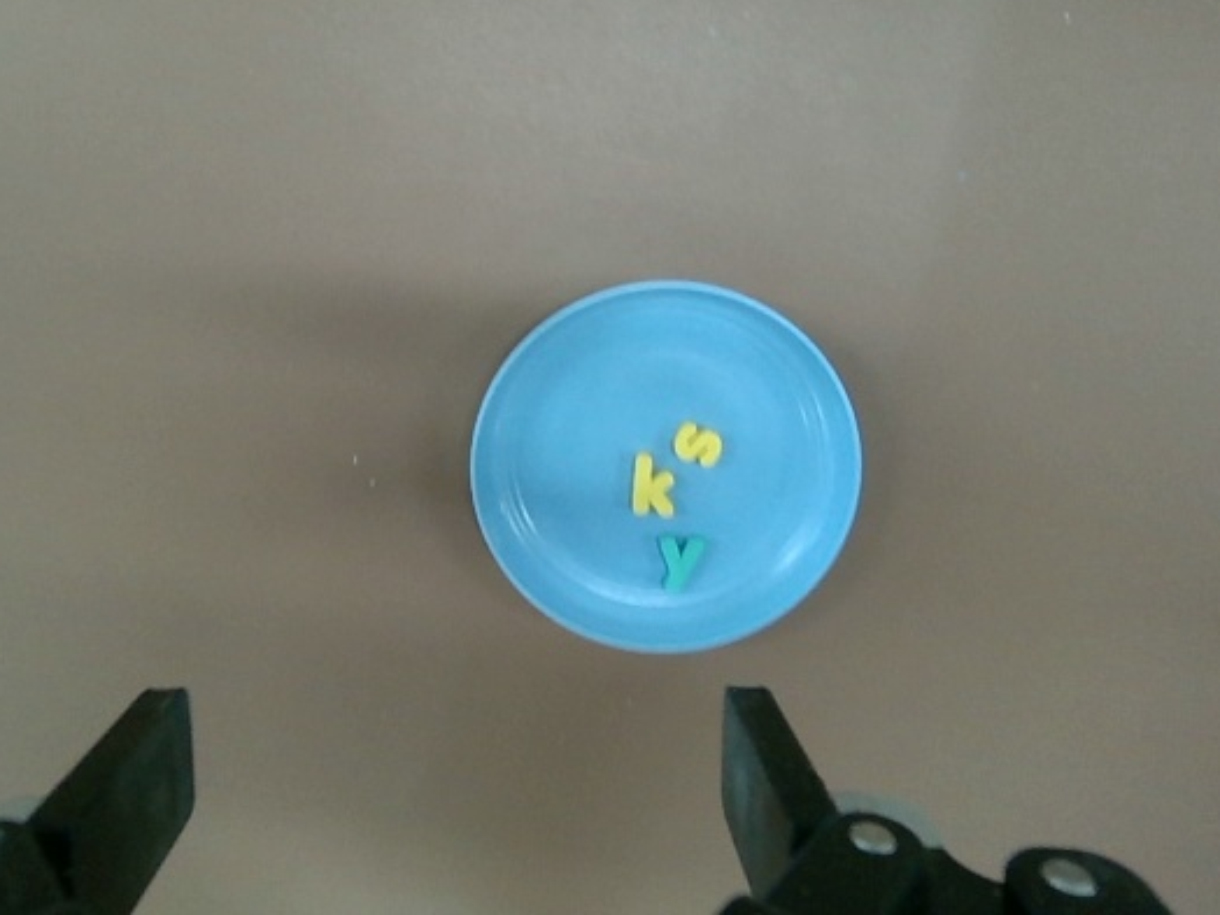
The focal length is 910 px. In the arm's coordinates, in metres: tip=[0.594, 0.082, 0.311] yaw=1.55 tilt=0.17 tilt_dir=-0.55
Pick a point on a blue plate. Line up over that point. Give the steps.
Blue plate: at (667, 462)
Spot straight below the gripper: (546, 351)
Offset right in the picture ≈ 0.061 m
Offset up in the picture ≈ -0.062 m
Picture right, in the arm's axes = (cos(yaw), sin(yaw)) = (cos(1.55), sin(1.55)) = (0.021, 1.000)
Picture up, in the arm's axes = (-sin(yaw), cos(yaw)) = (-1.000, 0.021)
Move = offset right × picture right + offset up × picture up = 0.061 × (0.021, 1.000) + (-0.062) × (-1.000, 0.021) = (0.063, 0.060) m
New position = tip + move = (0.594, 0.082) + (0.063, 0.060) = (0.657, 0.142) m
Distance to move = √(0.063² + 0.060²) = 0.087 m
Lined up already (within 0.02 m)? 0.087 ≥ 0.02, so no
